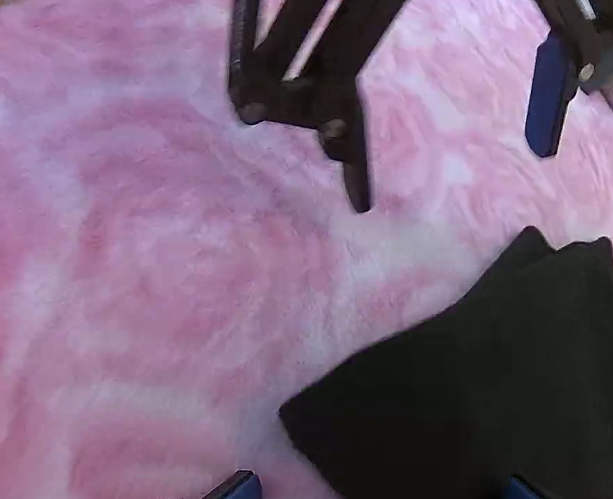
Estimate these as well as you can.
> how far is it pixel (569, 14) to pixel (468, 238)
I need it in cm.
11.5
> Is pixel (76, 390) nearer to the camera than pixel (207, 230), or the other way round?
pixel (76, 390)
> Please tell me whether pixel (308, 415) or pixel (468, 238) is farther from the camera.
pixel (468, 238)
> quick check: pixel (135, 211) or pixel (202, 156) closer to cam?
pixel (135, 211)
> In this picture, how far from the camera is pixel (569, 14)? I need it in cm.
15.3
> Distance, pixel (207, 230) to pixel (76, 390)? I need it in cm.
6.2
